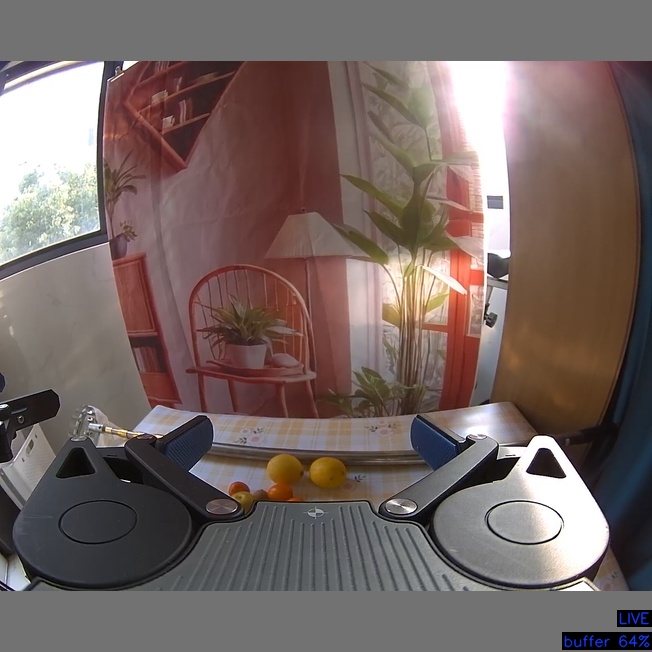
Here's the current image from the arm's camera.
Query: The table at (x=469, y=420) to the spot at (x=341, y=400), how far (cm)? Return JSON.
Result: {"answer_cm": 45.0}
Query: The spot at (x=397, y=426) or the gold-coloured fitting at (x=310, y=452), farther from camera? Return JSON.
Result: {"answer": "spot at (x=397, y=426)"}
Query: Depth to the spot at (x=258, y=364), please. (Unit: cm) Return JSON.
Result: {"answer_cm": 96.8}
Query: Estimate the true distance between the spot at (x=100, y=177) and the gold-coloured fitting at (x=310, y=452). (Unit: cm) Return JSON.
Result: {"answer_cm": 157.4}
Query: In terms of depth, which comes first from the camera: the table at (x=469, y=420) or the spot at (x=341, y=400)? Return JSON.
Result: {"answer": "table at (x=469, y=420)"}
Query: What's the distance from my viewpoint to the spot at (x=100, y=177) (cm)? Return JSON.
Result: {"answer_cm": 107.6}
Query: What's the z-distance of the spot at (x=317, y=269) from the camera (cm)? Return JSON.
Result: {"answer_cm": 80.9}
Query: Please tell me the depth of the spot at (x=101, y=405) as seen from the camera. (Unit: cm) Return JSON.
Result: {"answer_cm": 123.1}
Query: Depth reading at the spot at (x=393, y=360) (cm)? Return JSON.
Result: {"answer_cm": 86.7}
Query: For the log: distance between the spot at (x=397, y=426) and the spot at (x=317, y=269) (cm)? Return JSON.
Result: {"answer_cm": 45.6}
